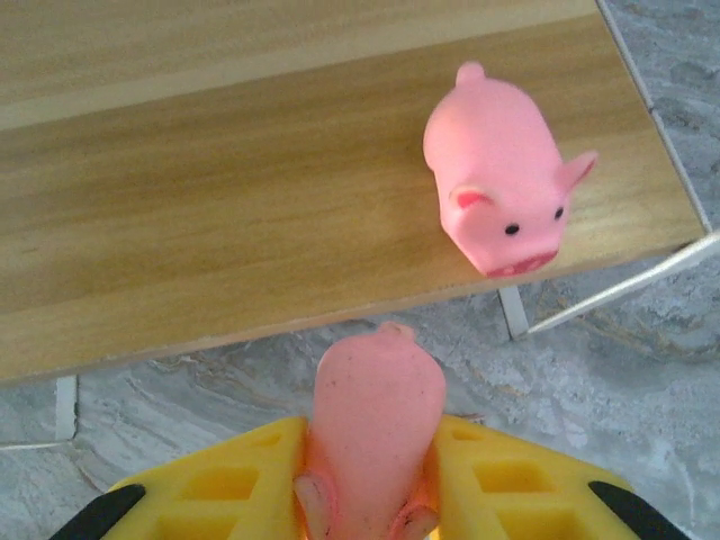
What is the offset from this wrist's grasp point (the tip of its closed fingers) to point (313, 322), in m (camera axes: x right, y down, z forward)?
(-0.014, -0.022, 0.023)

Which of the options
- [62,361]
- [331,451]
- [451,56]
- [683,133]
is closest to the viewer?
[331,451]

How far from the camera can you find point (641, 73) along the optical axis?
319 mm

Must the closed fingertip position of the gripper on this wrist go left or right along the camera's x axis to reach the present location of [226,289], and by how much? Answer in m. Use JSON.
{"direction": "left", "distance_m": 0.037}

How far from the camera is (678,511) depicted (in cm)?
23.6

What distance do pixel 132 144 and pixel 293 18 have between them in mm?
66

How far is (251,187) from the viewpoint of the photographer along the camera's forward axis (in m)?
0.12

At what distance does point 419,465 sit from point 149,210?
9.9cm

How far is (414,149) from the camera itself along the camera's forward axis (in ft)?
0.41

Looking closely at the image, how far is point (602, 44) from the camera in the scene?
13.4 centimetres

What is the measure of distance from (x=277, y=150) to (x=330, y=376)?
0.238 ft

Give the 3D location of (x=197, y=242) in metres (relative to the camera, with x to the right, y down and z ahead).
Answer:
(-0.045, -0.008, 0.121)

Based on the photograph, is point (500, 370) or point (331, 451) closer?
point (331, 451)

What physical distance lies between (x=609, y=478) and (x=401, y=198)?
8.1cm

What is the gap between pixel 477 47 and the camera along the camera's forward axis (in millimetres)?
136

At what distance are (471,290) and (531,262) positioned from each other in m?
0.02

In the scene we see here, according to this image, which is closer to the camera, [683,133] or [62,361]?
[62,361]

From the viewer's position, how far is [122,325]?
4.53 inches

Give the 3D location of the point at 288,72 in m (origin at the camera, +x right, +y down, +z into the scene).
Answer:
(-0.023, -0.062, 0.137)

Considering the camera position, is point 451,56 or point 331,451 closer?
point 331,451

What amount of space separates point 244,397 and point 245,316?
170 mm

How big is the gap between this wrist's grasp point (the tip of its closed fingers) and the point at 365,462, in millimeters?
14

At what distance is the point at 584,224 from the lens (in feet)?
0.39

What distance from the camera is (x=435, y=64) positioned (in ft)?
0.44

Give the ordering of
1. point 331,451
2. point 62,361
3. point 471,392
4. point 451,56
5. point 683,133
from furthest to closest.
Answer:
1. point 683,133
2. point 471,392
3. point 451,56
4. point 62,361
5. point 331,451

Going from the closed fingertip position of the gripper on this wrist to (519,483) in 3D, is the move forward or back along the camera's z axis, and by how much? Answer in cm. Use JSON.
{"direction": "back", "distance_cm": 2.2}

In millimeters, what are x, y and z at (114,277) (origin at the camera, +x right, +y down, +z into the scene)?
(-67, 2, 119)
